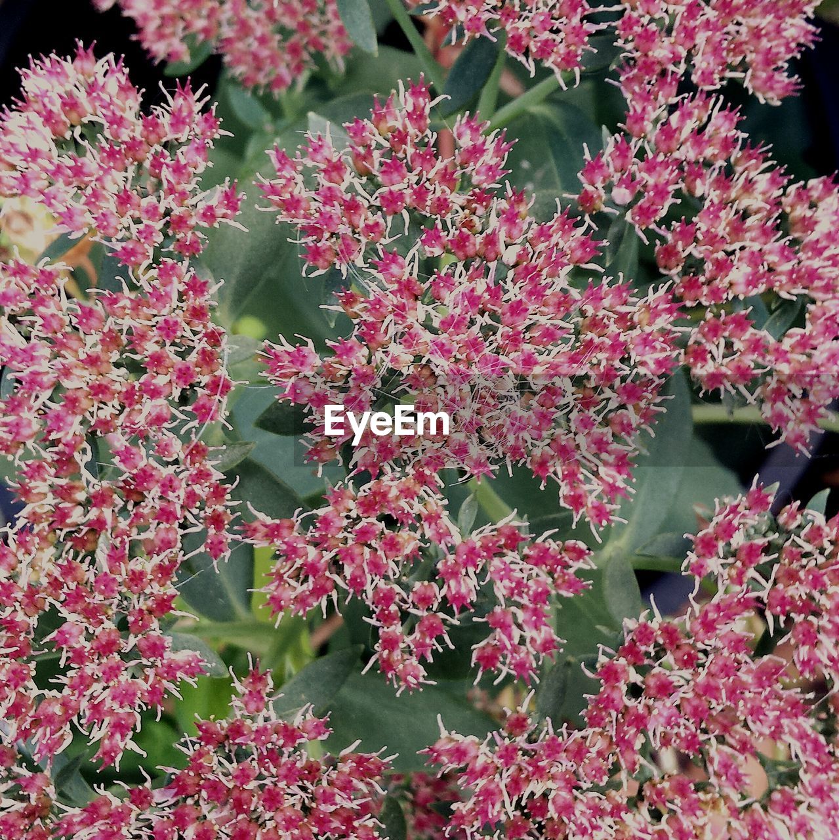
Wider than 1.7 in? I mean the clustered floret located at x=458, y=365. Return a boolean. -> True
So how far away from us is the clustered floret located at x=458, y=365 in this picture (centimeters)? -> 22 cm or so.
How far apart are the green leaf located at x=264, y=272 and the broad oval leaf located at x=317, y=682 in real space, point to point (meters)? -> It comes to 0.09 m.
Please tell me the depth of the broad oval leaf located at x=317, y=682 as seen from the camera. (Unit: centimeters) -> It's roughly 23 cm from the lens.
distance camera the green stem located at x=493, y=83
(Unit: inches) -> Roughly 10 in from the viewpoint.
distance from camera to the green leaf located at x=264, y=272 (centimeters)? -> Approximately 25 cm.
